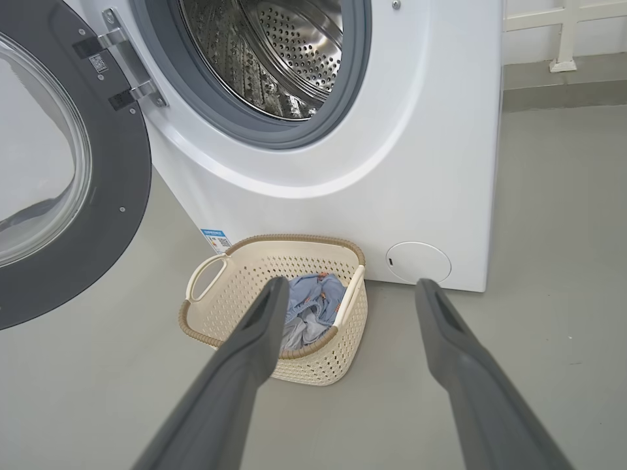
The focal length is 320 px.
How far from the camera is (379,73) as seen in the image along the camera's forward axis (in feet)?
1.161

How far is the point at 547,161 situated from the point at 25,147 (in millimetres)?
962

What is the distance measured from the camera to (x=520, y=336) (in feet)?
1.468

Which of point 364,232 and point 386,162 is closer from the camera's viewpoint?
point 386,162

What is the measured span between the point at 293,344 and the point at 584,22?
1175 millimetres

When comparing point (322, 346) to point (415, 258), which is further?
point (415, 258)

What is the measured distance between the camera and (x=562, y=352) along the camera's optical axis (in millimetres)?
413

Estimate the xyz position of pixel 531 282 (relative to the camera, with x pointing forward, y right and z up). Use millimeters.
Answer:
(503, 357, -79)

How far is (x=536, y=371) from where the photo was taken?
0.407 metres

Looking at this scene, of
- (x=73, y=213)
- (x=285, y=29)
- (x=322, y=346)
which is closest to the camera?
(x=322, y=346)

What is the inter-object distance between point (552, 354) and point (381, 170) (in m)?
0.345

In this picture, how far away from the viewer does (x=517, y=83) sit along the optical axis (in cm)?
88.9

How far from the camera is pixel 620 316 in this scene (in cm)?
41.9

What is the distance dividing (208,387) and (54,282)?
540 mm

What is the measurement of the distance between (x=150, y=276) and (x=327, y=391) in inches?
23.18

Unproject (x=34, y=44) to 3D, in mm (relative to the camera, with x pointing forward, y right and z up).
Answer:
(385, -324, 222)

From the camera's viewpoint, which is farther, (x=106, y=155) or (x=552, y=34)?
(x=552, y=34)

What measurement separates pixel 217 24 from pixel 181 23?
74 millimetres

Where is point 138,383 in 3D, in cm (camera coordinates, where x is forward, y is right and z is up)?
(60.9, -31.5, -26.9)

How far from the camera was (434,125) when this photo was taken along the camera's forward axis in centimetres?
34.9

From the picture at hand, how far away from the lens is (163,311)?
0.741m

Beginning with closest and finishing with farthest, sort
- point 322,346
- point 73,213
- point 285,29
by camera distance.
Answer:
point 322,346, point 73,213, point 285,29

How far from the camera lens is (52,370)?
27.74 inches
